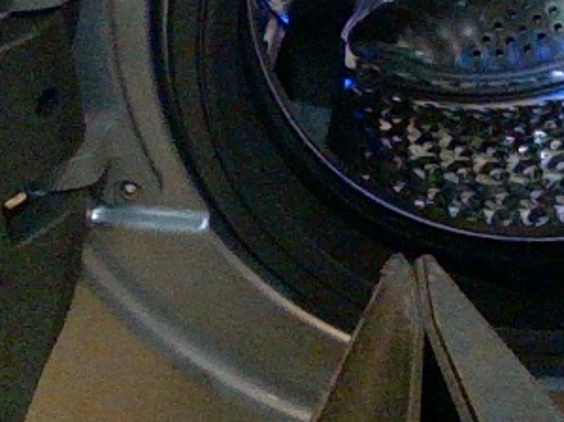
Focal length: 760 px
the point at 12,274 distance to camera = 29.2 centimetres
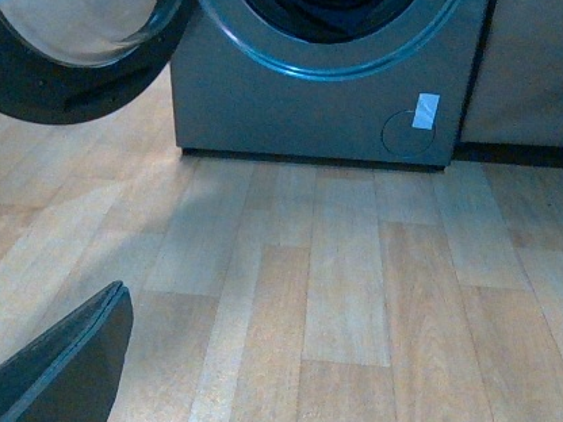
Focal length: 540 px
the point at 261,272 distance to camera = 93.0 centimetres
